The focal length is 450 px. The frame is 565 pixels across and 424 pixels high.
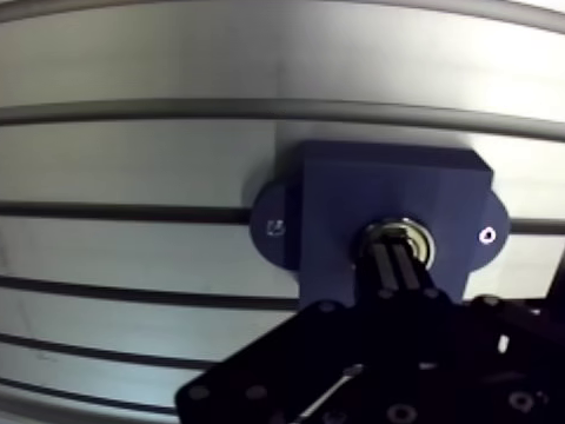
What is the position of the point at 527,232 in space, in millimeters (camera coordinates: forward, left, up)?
(203, -123, -10)

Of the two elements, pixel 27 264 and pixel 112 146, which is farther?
pixel 27 264

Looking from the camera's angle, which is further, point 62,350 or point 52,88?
point 62,350

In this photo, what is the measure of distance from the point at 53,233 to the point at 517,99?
23.2cm

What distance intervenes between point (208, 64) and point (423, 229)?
0.11 metres

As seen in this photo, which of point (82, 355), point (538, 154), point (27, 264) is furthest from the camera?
point (82, 355)

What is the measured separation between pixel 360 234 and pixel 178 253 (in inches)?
3.58

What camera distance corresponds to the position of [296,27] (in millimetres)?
165

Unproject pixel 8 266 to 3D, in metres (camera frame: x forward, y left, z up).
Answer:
(0.227, 0.160, -0.031)

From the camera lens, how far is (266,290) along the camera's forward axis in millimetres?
223

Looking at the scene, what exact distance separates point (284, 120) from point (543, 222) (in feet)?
0.46

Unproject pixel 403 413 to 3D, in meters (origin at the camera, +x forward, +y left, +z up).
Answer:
(0.078, -0.023, -0.039)

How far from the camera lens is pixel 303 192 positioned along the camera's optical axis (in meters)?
0.17

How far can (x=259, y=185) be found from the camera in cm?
19.7

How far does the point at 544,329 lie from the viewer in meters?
0.11

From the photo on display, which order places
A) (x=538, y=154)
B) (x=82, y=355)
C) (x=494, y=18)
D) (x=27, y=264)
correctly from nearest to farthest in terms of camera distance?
(x=494, y=18) → (x=538, y=154) → (x=27, y=264) → (x=82, y=355)

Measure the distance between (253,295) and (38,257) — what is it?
12.2 centimetres

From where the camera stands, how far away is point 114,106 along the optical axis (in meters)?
0.19

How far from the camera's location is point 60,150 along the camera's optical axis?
193 millimetres

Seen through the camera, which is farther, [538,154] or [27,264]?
[27,264]

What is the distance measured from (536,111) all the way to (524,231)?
63 mm

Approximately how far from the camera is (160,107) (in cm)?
18.7

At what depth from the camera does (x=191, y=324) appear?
237mm
